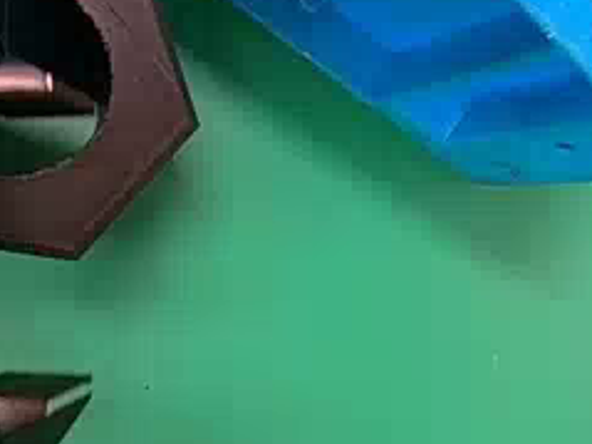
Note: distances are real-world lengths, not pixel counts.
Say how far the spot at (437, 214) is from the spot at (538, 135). 7.3 cm
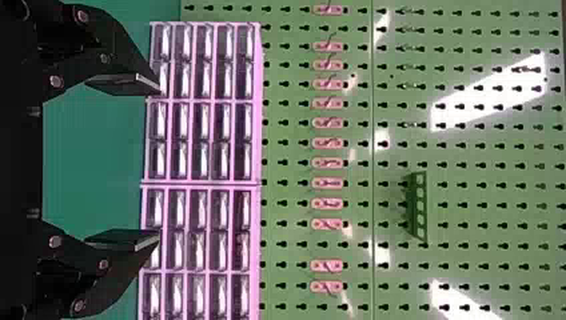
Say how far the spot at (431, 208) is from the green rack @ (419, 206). 4.9 cm
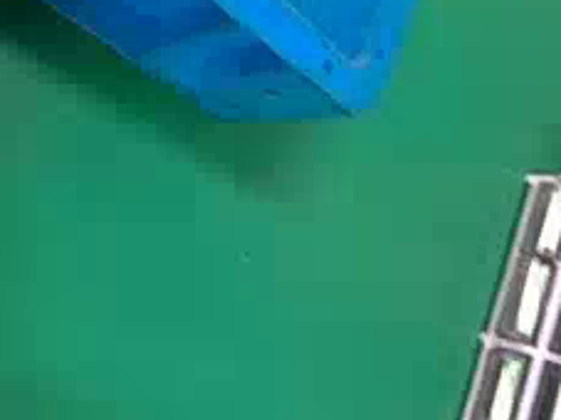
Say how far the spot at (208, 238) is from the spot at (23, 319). 11.2 cm
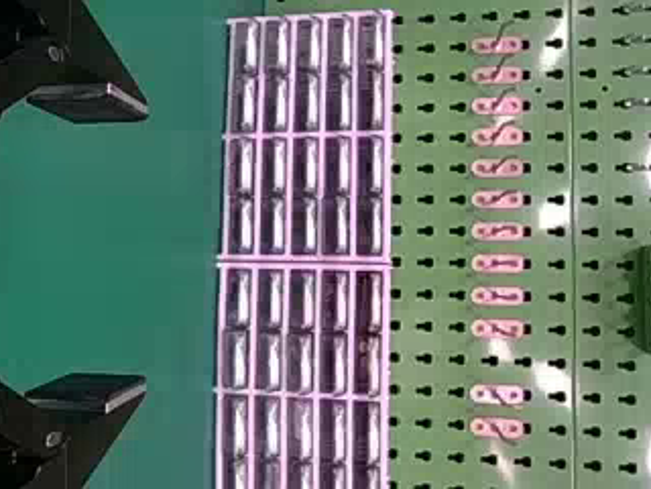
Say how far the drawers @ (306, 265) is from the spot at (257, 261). 6.5 cm
